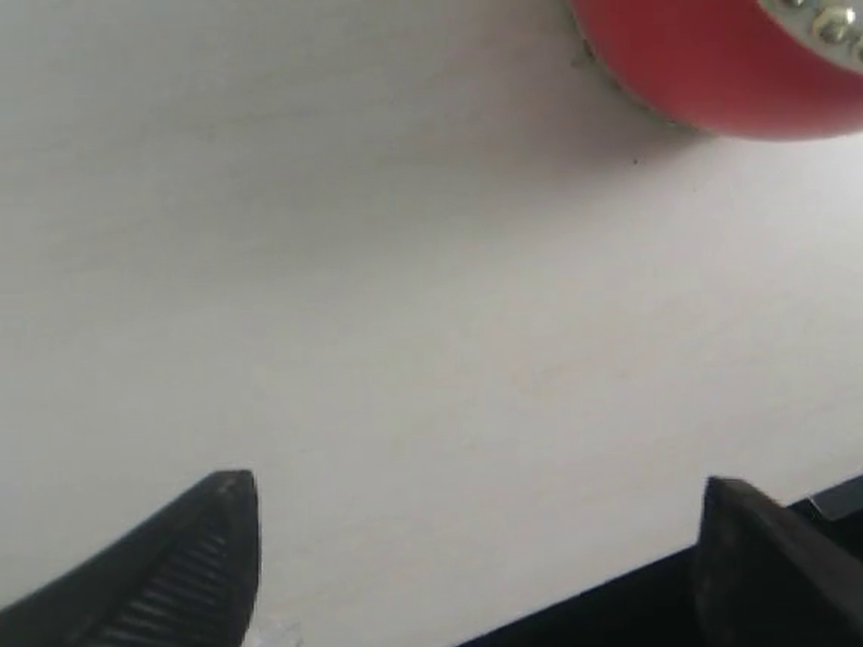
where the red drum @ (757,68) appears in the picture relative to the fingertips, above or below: above
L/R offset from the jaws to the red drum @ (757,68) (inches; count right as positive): 2.6
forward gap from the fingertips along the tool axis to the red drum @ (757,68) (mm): 96
